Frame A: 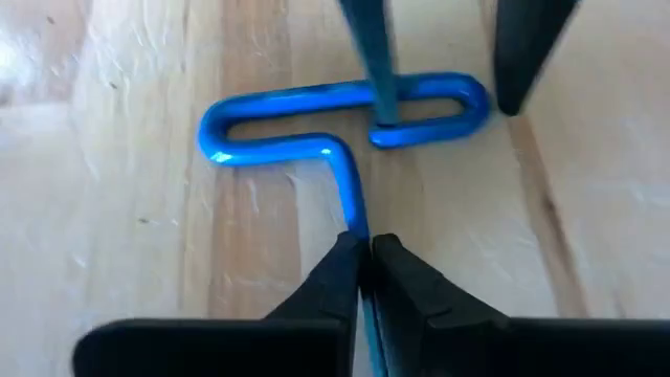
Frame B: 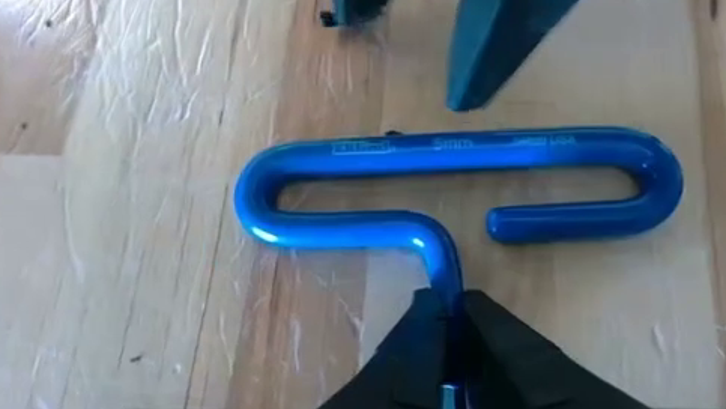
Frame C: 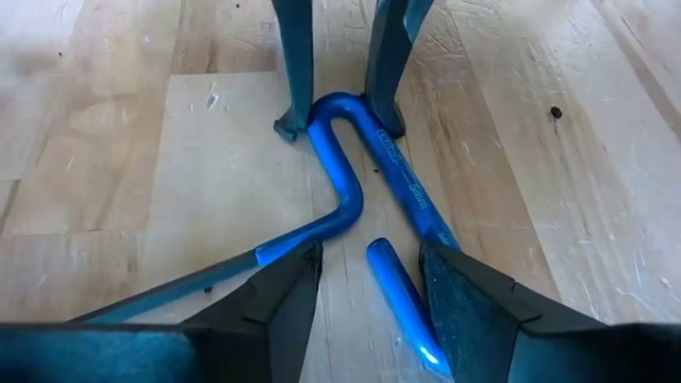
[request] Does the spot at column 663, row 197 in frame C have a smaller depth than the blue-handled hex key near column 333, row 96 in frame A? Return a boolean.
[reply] false
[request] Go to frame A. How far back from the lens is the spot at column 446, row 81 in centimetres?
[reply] 11.0 cm
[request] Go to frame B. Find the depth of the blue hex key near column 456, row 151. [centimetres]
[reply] 10.1 cm
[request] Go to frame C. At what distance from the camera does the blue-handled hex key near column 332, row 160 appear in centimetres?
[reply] 12.3 cm
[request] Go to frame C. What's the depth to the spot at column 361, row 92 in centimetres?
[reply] 14.2 cm
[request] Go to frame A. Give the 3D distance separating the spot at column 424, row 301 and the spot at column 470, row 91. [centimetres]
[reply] 7.4 cm
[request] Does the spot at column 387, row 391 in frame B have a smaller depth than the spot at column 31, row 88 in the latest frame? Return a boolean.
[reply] true
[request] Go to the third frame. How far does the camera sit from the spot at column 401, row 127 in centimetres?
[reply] 13.3 cm
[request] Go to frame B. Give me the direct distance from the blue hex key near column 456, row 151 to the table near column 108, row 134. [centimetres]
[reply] 8.1 cm
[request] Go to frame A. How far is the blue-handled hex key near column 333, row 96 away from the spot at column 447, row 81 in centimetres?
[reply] 3.8 cm
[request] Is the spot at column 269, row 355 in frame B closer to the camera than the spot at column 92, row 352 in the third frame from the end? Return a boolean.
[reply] false
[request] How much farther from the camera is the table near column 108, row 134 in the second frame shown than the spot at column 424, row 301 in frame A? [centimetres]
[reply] 5.7 cm
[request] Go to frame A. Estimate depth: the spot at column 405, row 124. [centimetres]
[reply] 10.7 cm
